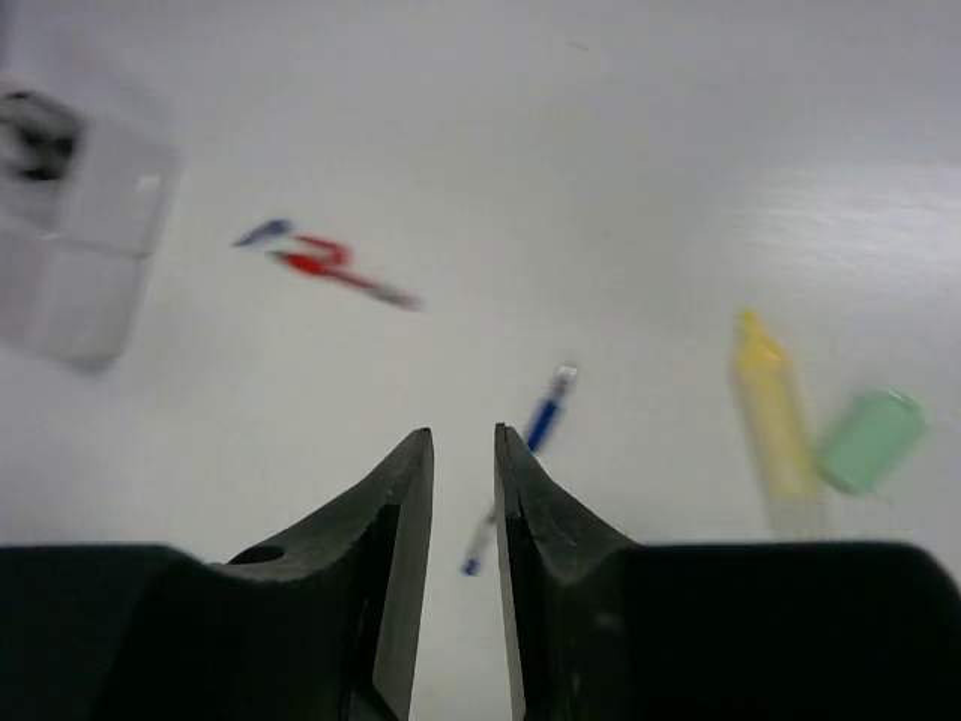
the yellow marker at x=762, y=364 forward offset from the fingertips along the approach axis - 93 millimetres
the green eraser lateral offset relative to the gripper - right: 173 millimetres
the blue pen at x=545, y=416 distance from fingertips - 176 millimetres
